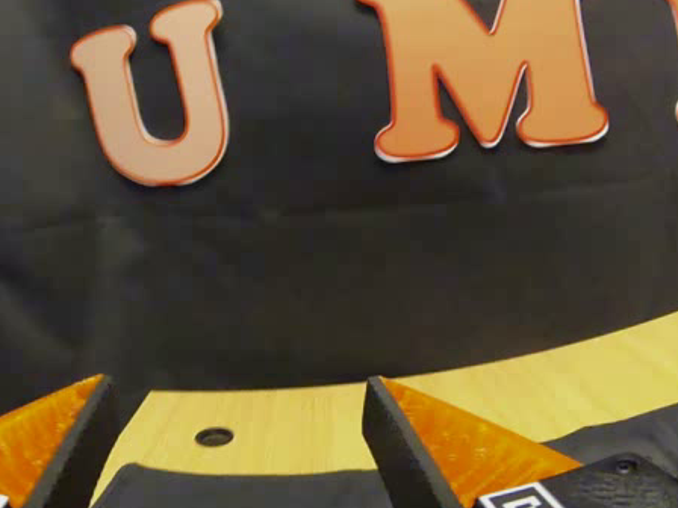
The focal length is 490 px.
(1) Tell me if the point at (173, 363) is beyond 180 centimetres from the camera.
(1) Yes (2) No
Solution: 2
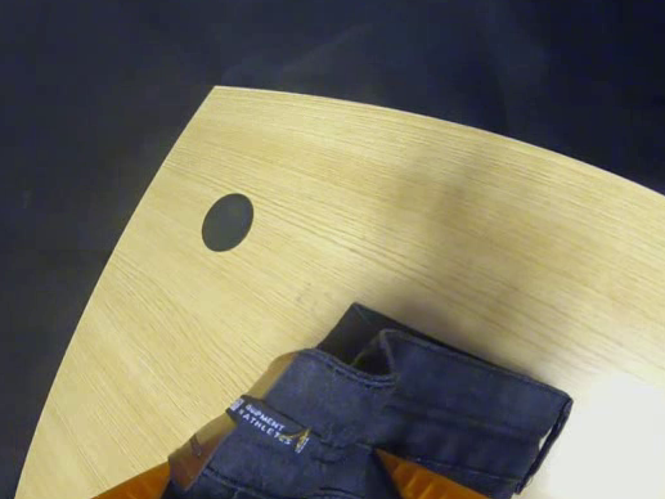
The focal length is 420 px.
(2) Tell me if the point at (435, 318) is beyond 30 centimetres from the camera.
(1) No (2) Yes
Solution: 1
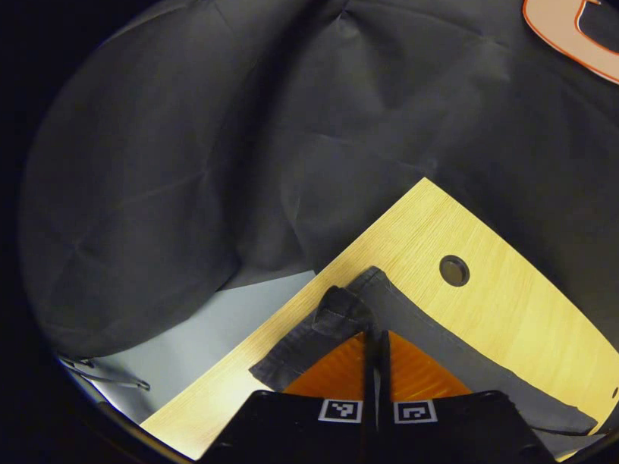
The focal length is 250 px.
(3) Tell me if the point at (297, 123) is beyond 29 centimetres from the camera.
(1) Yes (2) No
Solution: 1
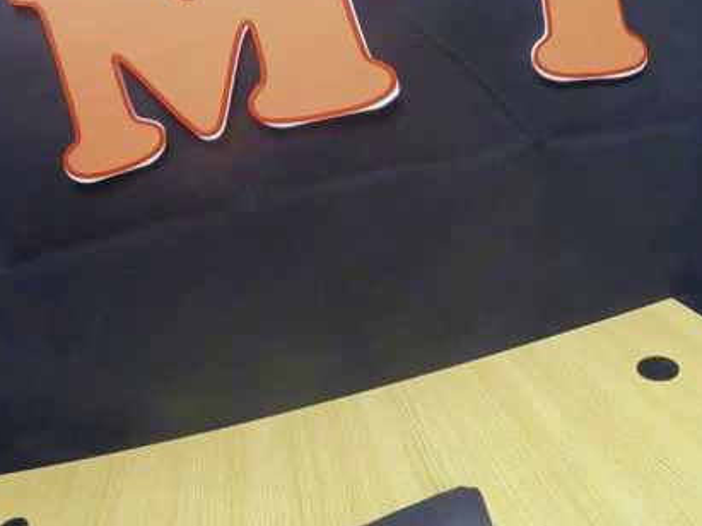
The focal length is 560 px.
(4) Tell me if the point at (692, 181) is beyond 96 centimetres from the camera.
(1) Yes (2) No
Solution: 2
